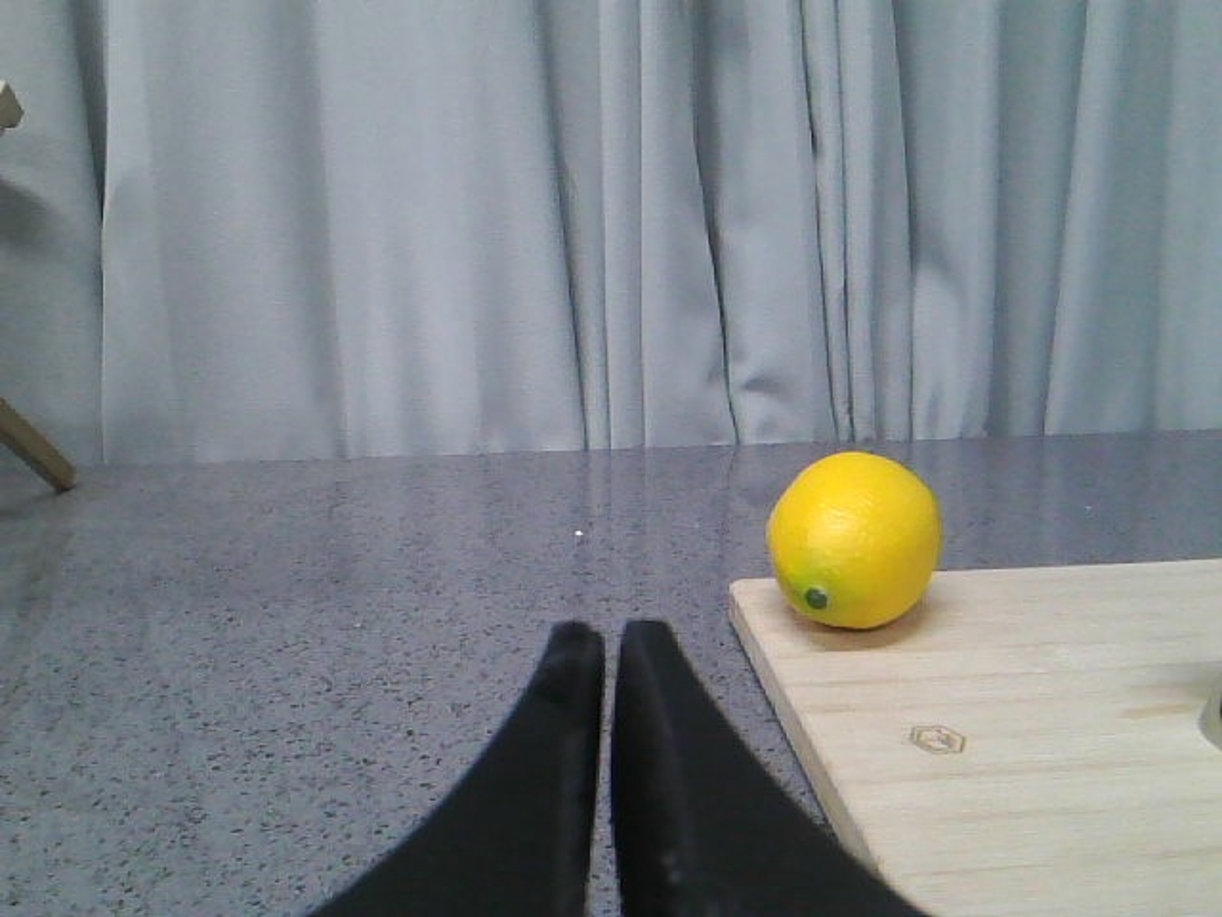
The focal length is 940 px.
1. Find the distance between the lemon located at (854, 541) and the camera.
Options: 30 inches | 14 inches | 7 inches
14 inches
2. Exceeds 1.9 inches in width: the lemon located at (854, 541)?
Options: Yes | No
Yes
